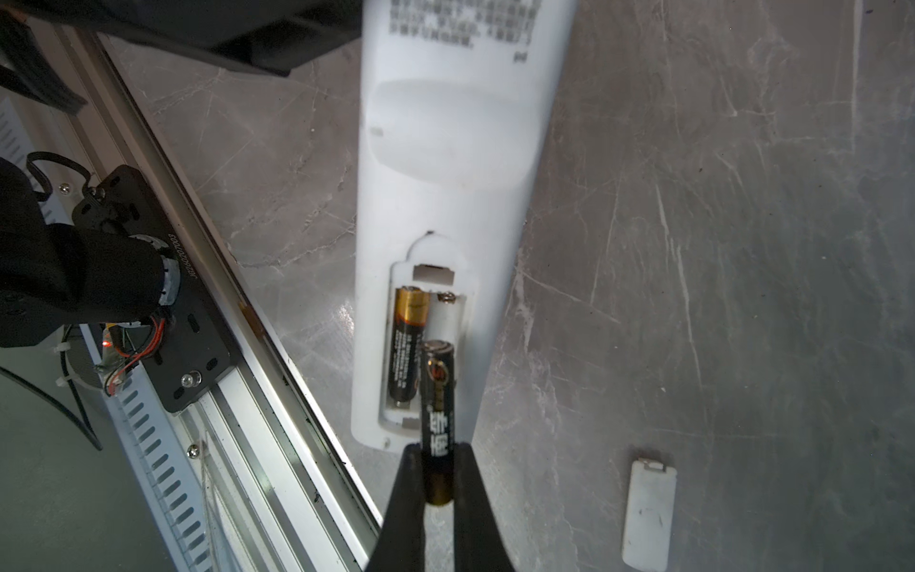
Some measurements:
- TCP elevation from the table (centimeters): 13.1
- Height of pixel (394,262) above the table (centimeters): 14.1
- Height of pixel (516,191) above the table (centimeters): 14.4
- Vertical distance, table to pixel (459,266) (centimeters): 13.7
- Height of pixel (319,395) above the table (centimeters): 0.0
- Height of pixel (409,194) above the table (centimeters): 14.8
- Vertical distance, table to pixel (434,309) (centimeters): 12.7
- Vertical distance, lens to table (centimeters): 22.9
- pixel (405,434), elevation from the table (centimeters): 11.4
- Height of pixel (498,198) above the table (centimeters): 14.4
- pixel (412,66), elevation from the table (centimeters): 16.2
